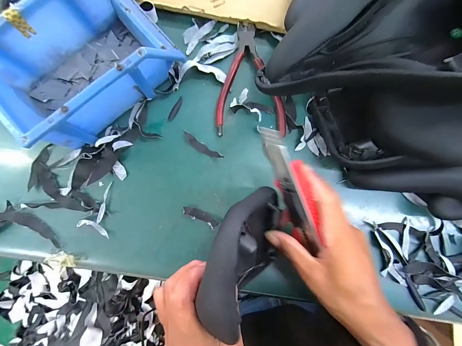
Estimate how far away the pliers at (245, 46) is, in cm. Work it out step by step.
Edge pixels: (240, 21), (284, 135)
Physical size across the view ~ 15.5 cm
Apparent size = sqrt((284 - 240)**2 + (135 - 21)**2) = 122 px
Focal length ~ 230 px
Depth = focal length * physical size / apparent size = 230 * 15.5 / 122 = 29.2 cm
